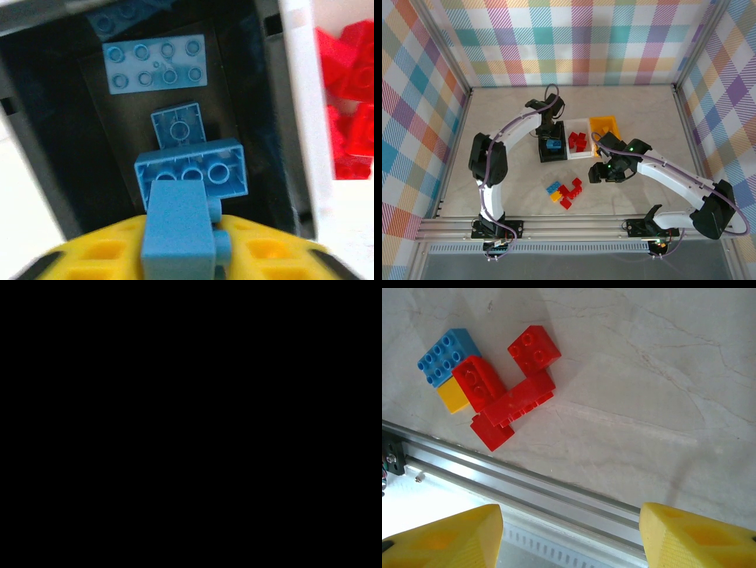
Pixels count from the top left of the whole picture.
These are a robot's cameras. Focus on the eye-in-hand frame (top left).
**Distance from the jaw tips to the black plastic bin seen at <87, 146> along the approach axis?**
6.1 centimeters

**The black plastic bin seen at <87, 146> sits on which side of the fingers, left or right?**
Left

